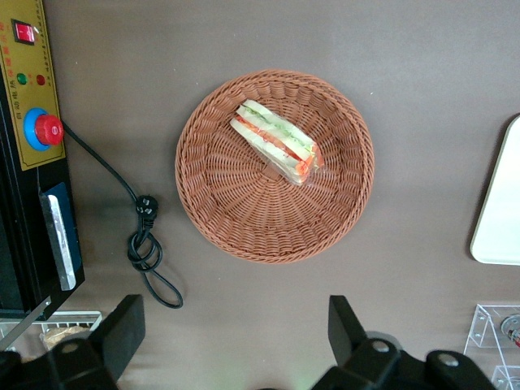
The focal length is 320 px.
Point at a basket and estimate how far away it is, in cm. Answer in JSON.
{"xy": [244, 211], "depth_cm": 52.7}
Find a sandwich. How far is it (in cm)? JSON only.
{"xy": [276, 143], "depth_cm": 40.2}
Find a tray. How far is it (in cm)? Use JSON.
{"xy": [500, 211], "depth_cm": 53.8}
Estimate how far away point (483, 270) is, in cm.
58.0
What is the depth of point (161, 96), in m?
0.484
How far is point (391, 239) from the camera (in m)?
0.560
